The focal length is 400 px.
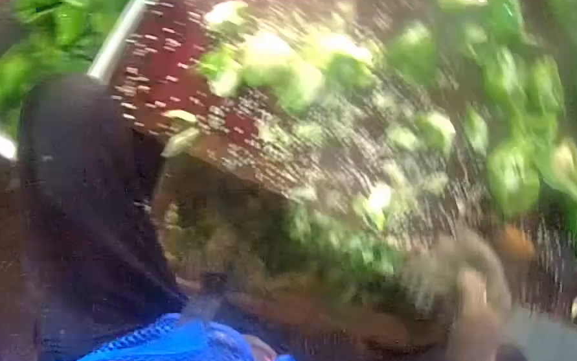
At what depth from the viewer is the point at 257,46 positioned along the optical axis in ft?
1.386

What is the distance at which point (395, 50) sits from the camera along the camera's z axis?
476mm

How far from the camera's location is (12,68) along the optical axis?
52.2 cm

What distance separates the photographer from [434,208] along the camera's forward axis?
1.671ft

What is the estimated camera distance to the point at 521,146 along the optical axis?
0.506 metres

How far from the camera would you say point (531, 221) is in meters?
0.527

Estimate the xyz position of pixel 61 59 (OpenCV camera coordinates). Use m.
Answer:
(-0.353, -0.194, 0.536)

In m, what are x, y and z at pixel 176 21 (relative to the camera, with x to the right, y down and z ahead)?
(-0.131, -0.194, 0.442)

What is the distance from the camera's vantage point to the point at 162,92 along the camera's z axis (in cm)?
43.6

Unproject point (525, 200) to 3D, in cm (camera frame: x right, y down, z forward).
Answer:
(35.3, 3.1, 51.0)

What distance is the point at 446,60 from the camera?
0.518 meters

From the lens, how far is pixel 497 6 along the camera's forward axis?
472mm
